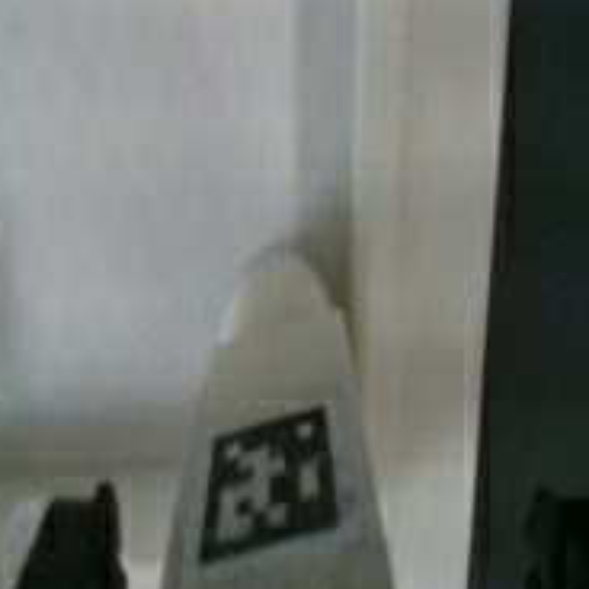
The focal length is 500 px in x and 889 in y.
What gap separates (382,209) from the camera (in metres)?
0.110

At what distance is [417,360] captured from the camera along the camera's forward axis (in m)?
0.117

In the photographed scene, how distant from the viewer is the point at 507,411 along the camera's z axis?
0.496ft

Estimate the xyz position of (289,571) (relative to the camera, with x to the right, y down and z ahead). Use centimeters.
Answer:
(-0.1, 2.1, 6.8)

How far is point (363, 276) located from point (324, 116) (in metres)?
0.028

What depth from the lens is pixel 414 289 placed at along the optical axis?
0.372ft

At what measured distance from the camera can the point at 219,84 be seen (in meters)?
0.128

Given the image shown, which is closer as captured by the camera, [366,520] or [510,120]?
[366,520]

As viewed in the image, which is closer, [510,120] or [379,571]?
[379,571]

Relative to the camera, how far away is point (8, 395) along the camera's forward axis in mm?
140

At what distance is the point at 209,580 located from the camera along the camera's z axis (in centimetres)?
7.0

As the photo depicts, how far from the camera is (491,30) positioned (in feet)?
0.340

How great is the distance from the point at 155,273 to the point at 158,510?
3.5 centimetres

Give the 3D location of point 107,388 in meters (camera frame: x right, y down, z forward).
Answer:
(-0.052, 0.015, 0.141)

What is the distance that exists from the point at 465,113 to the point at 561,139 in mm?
47

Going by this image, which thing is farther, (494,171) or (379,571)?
(494,171)

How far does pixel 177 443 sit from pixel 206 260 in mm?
32
